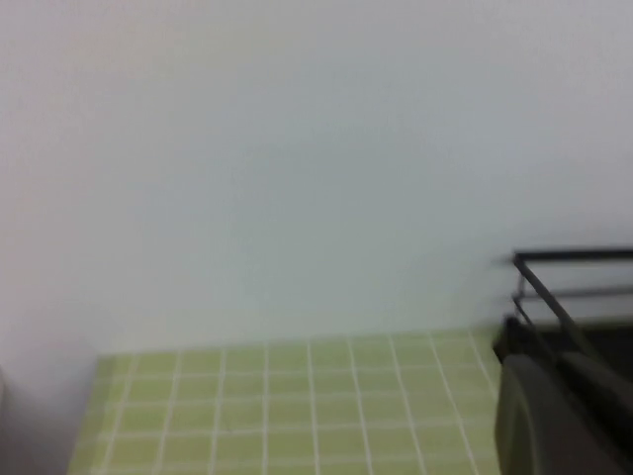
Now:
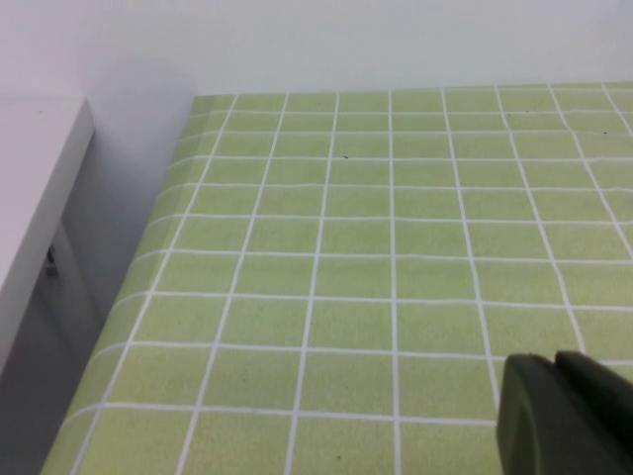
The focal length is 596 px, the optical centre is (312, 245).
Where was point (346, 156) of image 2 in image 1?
[229, 429]
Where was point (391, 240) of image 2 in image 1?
out of view
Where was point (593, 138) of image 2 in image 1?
[420, 398]
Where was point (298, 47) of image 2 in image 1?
[187, 321]
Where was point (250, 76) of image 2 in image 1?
[146, 342]
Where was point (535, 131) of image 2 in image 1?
[377, 391]
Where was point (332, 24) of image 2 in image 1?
[215, 306]
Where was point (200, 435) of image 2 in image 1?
out of view
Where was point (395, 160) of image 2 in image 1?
[268, 431]
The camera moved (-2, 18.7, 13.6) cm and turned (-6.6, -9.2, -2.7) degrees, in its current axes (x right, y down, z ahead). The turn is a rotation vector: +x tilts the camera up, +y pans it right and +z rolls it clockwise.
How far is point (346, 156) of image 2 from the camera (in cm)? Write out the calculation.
Match in image 1: (229, 429)
Lens distortion: small
Without the rotation = (229, 429) rotated by (6.6, 9.2, 2.7) degrees = (320, 353)
Disparity in y = 353 - 156 = 197 px
Pixels from centre = 353 - 245 = 108 px
Depth = (focal length * move down - pixels from centre * move ahead) / disparity = (596 * 18.7 - 108 * 13.6) / 197 = (11145.2 - 1468.8) / 197 = 9676.4 / 197 = 49.1 cm
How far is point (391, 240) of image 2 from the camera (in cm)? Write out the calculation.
Match in image 1: out of view, so can't triangulate
Depth by eye ~ 41.0 cm
